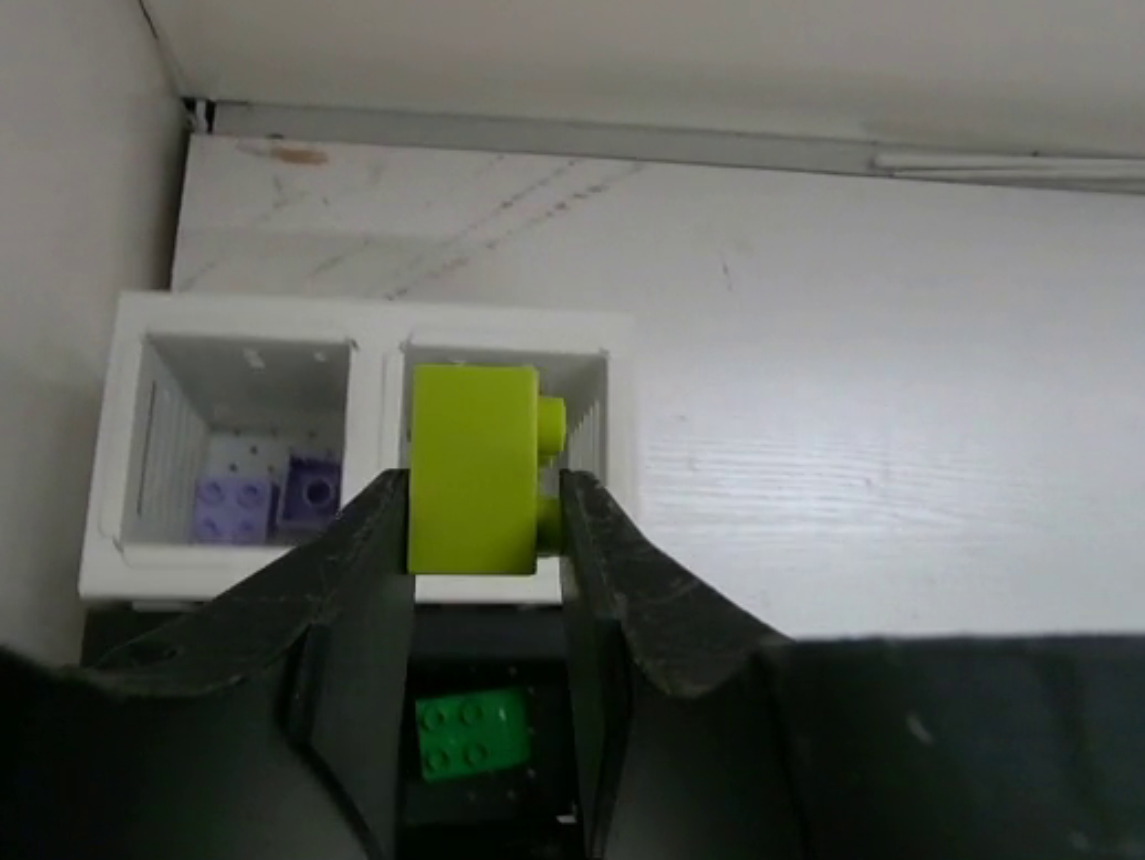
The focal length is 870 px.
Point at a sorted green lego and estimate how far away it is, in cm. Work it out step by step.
Position in the image: (471, 732)
Edges: (419, 741), (526, 727)
Apparent size = sqrt((526 - 419)**2 + (741 - 727)**2) = 108 px
Actual size ~ 4.6 cm
Depth = focal length * actual size / apparent size = 870 * 4.6 / 108 = 37.1 cm
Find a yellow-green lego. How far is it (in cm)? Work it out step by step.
Position in the image: (485, 430)
Edges: (484, 573), (489, 367)
Apparent size = sqrt((489 - 484)**2 + (573 - 367)**2) = 206 px
Actual size ~ 3.1 cm
Depth = focal length * actual size / apparent size = 870 * 3.1 / 206 = 13.1 cm
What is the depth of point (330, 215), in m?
0.46
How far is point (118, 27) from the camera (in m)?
0.39
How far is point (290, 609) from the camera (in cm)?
8.6
